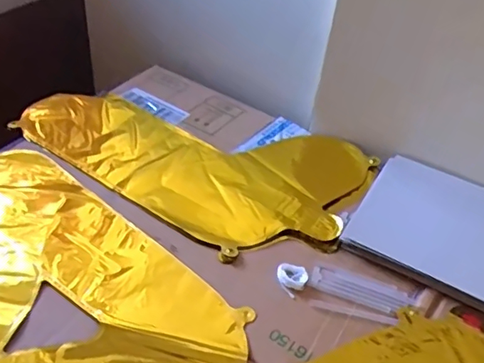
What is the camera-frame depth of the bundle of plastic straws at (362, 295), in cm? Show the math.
Opposite edges: (311, 272), (414, 304)
True span across the view ≈ 10.0 cm
Apparent span = √((414 - 311)² + (304 - 272)²) = 108 px
Focal length ≈ 540 px
Depth = focal length × true span / apparent span = 540 × 10.0 / 108 = 50.0 cm
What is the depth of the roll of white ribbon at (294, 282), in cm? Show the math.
Opposite edges: (293, 264), (293, 298)
True span across the view ≈ 3.2 cm
Apparent span = 298 - 264 = 34 px
Depth = focal length × true span / apparent span = 540 × 3.2 / 34 = 50.8 cm
